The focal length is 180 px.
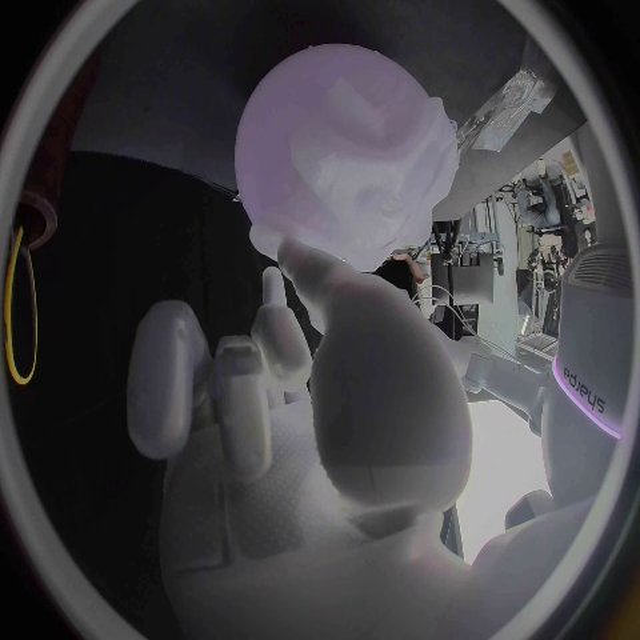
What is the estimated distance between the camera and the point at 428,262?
141.8 cm

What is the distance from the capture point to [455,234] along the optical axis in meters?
0.63

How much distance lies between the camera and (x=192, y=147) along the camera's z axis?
164 millimetres

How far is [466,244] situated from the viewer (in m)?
1.06

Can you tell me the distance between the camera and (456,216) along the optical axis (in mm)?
507

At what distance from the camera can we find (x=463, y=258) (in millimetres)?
1151
